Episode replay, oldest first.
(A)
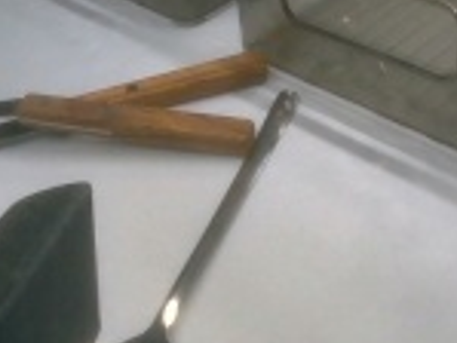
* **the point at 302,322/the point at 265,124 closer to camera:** the point at 302,322
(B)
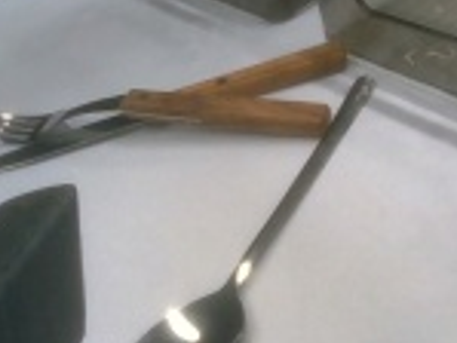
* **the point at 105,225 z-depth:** 29 centimeters
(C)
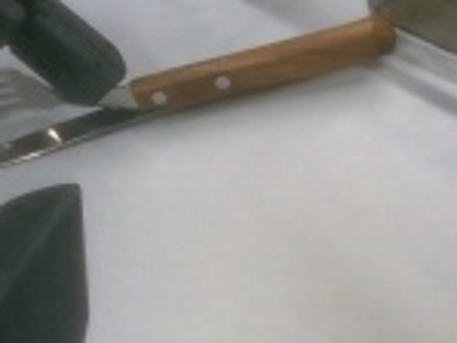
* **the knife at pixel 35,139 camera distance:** 30 centimeters
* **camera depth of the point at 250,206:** 24 centimeters
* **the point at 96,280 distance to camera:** 24 centimeters
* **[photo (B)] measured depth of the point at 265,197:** 27 centimeters
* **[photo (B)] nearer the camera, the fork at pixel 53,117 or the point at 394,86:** the point at 394,86
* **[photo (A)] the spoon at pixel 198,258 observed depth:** 23 centimeters
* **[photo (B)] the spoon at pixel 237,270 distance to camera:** 25 centimeters
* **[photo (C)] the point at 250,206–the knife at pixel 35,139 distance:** 11 centimeters
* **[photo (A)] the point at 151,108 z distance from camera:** 28 centimeters
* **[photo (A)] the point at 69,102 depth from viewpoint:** 28 centimeters
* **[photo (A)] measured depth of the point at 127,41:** 35 centimeters
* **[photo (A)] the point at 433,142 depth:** 27 centimeters
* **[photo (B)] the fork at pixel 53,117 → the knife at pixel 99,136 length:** 4 centimeters
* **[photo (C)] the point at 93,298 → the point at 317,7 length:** 17 centimeters
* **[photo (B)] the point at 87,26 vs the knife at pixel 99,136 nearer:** the knife at pixel 99,136
